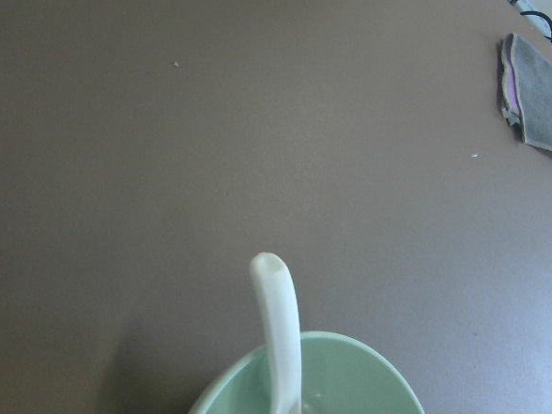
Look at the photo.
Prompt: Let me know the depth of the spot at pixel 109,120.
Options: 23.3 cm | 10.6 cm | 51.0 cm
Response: 23.3 cm

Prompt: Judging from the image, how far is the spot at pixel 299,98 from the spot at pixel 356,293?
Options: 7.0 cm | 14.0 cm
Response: 14.0 cm

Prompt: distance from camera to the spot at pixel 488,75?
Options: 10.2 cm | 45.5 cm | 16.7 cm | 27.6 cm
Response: 45.5 cm

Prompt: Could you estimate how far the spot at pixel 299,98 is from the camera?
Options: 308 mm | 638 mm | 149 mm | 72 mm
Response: 308 mm

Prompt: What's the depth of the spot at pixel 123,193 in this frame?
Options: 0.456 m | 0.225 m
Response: 0.225 m

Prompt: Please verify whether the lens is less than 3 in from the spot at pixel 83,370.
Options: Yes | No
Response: No

